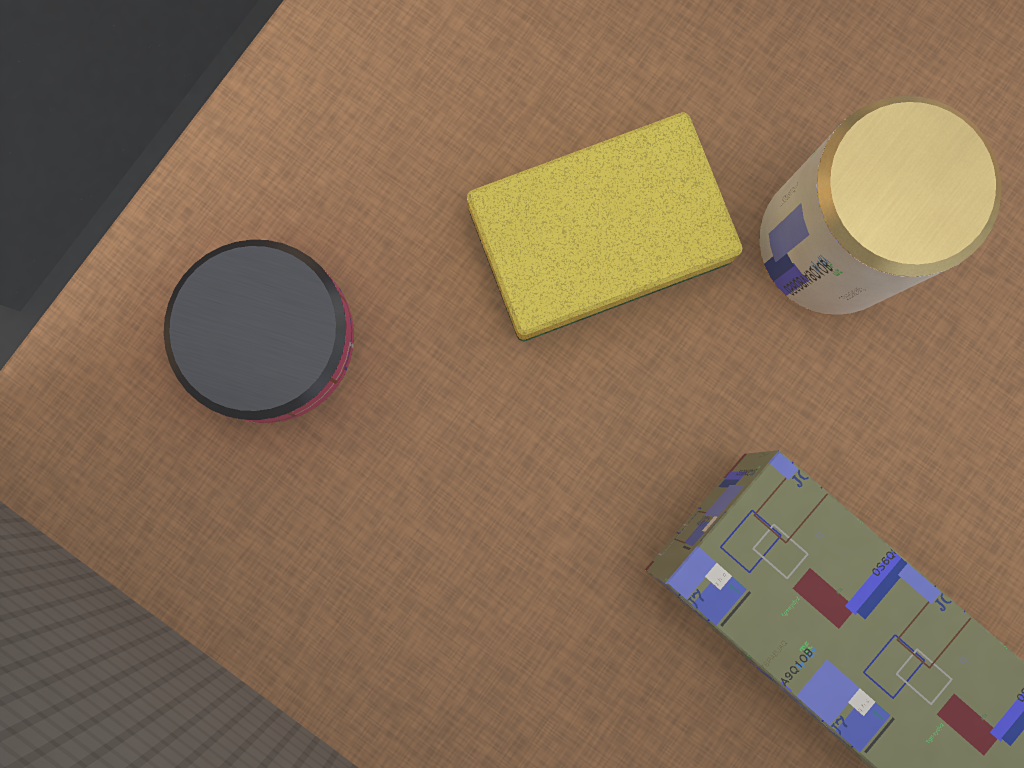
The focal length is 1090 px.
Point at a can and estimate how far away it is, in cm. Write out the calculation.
Location: (881, 206)
Opposite edges: (838, 127), (915, 283)
Apparent size = √((915 − 838)² + (283 − 127)²) = 174 px
True size ≈ 7.0 cm
Depth = focal length × true size ÷ apparent size = 1090 × 7.0 ÷ 174 = 43.9 cm
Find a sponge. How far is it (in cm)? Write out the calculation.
Location: (603, 226)
Opposite edges: (491, 268), (716, 183)
Apparent size = √((716 − 491)² + (268 − 183)²) = 241 px
True size ≈ 11.4 cm
Depth = focal length × true size ÷ apparent size = 1090 × 11.4 ÷ 241 = 51.6 cm
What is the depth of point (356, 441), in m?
0.532
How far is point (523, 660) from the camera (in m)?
0.523
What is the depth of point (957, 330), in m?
0.538
